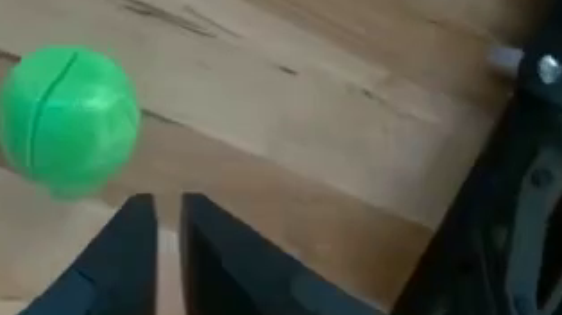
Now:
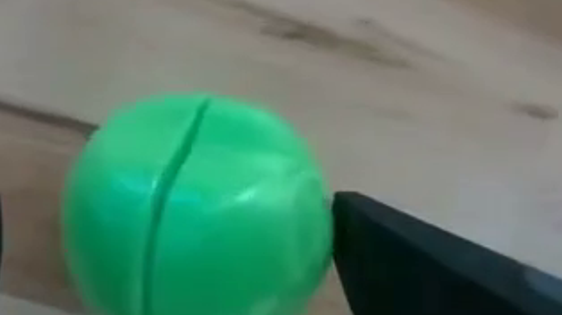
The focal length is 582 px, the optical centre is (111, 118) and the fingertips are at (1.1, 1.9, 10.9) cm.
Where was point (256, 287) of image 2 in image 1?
[84, 149]
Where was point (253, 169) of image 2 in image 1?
[91, 91]
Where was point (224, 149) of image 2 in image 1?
[79, 80]
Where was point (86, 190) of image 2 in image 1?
[9, 96]
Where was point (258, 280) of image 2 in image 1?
[85, 145]
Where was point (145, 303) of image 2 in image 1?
[32, 152]
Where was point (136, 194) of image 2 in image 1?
[30, 100]
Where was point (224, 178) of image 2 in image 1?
[76, 94]
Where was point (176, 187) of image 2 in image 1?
[51, 97]
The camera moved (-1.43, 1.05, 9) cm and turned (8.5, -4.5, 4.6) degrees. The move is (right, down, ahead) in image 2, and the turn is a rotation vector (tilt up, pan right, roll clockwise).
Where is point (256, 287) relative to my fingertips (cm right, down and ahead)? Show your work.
Match in image 1: (84, 149)
Lens distortion: small
Without the rotation = (84, 149) rotated by (-8.5, 4.5, -4.6) degrees = (136, 237)
Parallax in x = 136 - 256 = -120 px
Pixels from centre = 136 - 111 = 25 px
Depth = (focal length * move right - pixels from centre * move ahead) / parallax = (582 * (-1.43) - 25 * 9) / (-120) = (-832.26 - 225) / (-120) = -1057.26 / (-120) = 8.8 cm
Right of the camera = (x - centre x) * depth / focal length = (256 - 111) * 8.8 / 582 = 2.2 cm
Down from the camera = (y - centre y) * depth / focal length = (287 - 118) * 8.8 / 582 = 2.6 cm
Offset = (right, down, depth) - fingertips = (2.2, 2.6, 8.8) - (1.1, 1.9, 10.9) = (1.1, 0.7, -2.1) cm
Would the fingertips close on that exact spot? yes
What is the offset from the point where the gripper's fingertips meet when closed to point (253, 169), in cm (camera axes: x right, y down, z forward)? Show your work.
Match in image 1: (91, 91)
Lens distortion: small
Without the rotation = (91, 91) rotated by (-8.5, 4.5, -4.6) degrees = (138, 177)
Parallax in x = 138 - 253 = -115 px
Pixels from centre = 138 - 111 = 27 px
Depth = (focal length * move right - pixels from centre * move ahead) / parallax = (582 * (-1.43) - 27 * 9) / (-115) = (-832.26 - 243) / (-115) = -1075.26 / (-115) = 9.4 cm
Right of the camera = (x - centre x) * depth / focal length = (253 - 111) * 9.4 / 582 = 2.3 cm
Down from the camera = (y - centre y) * depth / focal length = (169 - 118) * 9.4 / 582 = 0.8 cm
Offset = (right, down, depth) - fingertips = (2.3, 0.8, 9.4) - (1.1, 1.9, 10.9) = (1.2, -1.1, -1.5) cm
Would the fingertips close on that exact spot? maybe
